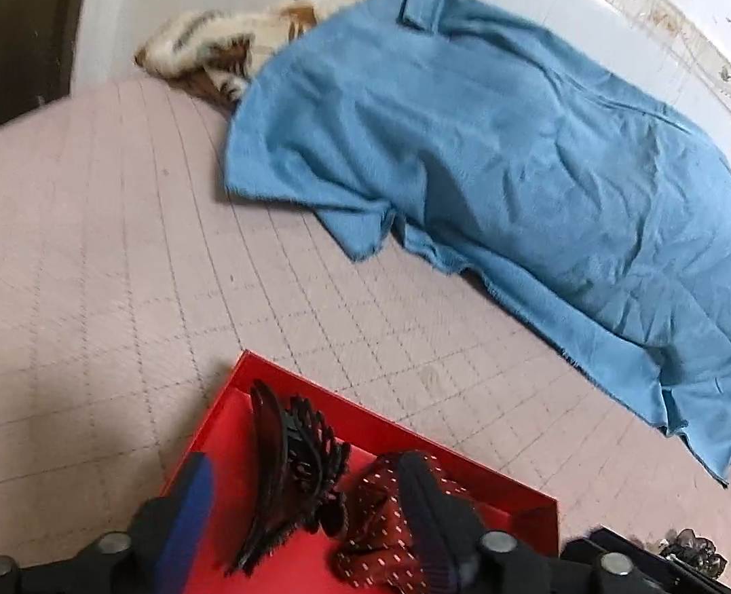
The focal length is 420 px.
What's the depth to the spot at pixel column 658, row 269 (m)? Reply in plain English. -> About 0.441 meters from the camera.
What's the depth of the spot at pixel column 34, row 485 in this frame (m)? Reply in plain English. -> Roughly 0.141 meters from the viewpoint.
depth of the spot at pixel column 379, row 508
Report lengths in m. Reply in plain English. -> Depth: 0.189 meters.
